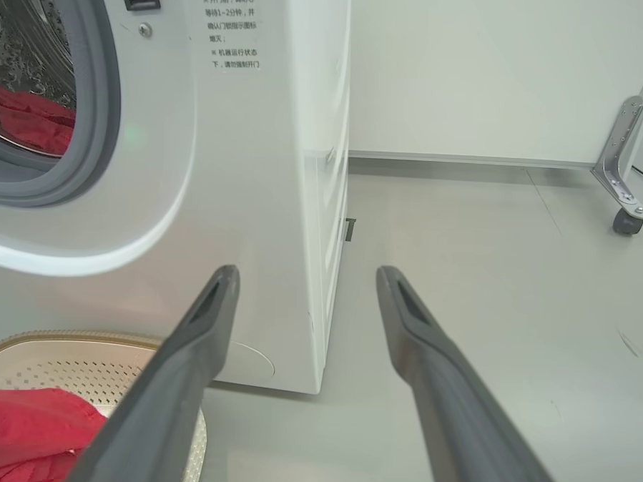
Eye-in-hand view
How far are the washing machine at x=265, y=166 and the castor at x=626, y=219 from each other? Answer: 0.740 m
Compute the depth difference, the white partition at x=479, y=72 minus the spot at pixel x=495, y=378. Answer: 0.248 m
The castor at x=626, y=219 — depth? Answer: 0.674 m
